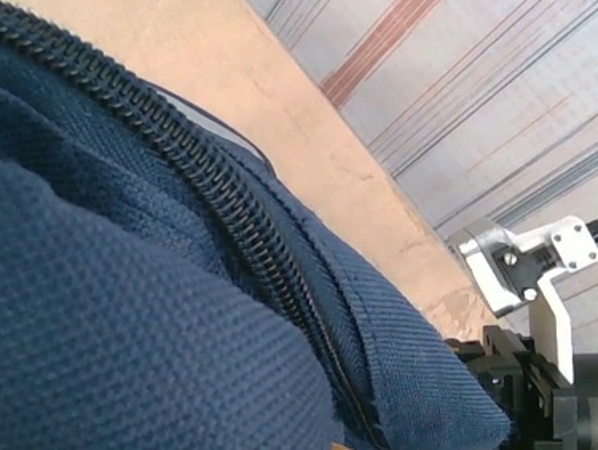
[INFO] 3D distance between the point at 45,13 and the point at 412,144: 39.2 cm
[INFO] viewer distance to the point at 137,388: 5.2 cm
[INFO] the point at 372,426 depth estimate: 9.6 cm
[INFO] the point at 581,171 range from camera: 60.3 cm
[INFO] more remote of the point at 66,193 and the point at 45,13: the point at 45,13
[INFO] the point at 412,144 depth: 69.2 cm
